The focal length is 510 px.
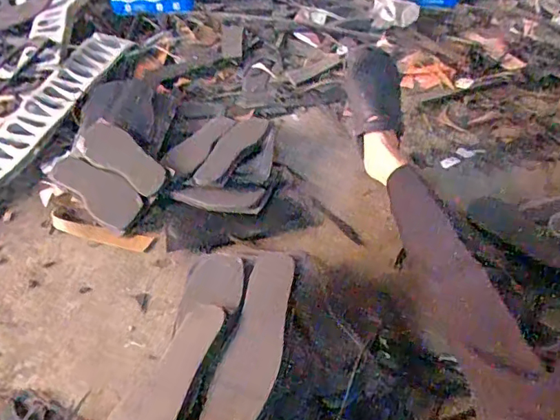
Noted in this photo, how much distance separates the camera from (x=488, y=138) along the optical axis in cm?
116.5

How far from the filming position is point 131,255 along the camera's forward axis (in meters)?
0.895

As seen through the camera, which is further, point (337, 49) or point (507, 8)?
point (507, 8)

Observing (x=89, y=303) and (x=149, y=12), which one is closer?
(x=89, y=303)

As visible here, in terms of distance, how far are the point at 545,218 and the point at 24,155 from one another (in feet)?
3.279

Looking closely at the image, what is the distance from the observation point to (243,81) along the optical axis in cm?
136.6

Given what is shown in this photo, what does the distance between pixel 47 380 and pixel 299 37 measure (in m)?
1.026

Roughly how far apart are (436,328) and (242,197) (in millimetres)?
407

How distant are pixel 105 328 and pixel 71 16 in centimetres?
88.4

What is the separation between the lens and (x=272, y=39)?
1381 millimetres

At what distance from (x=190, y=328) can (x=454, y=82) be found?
0.961 metres

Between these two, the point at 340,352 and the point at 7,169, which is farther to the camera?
the point at 7,169

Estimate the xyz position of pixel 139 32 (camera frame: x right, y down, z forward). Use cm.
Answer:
(-37.7, -47.8, 139.2)

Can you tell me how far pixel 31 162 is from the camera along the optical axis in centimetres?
103.0

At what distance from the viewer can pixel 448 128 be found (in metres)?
1.191

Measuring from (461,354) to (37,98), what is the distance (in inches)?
38.96

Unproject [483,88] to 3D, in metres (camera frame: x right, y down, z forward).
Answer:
(0.526, -0.315, 1.281)

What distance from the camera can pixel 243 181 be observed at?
918 mm

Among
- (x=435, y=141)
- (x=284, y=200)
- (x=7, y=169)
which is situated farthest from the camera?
(x=435, y=141)

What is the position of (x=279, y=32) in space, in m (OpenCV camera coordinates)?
(-0.001, -0.485, 1.383)

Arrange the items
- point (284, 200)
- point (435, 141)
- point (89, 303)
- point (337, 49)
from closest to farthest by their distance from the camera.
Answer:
point (89, 303)
point (284, 200)
point (435, 141)
point (337, 49)

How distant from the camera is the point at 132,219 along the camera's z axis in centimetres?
93.5

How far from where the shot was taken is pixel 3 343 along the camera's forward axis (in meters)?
0.786
